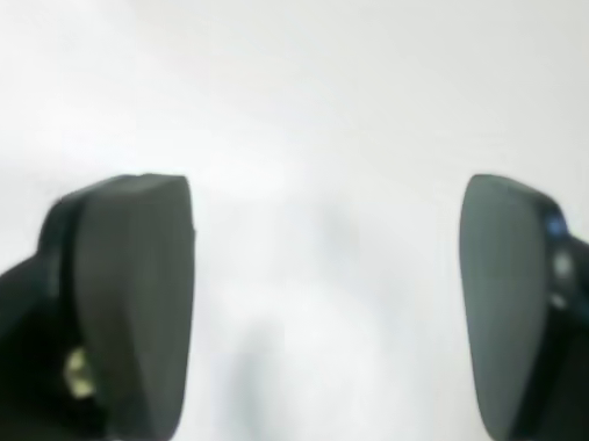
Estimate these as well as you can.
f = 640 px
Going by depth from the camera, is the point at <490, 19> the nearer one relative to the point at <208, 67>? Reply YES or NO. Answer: NO
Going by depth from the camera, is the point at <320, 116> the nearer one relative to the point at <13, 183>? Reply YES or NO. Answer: NO
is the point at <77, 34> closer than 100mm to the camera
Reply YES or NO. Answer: NO
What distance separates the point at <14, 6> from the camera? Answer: That's 206mm.
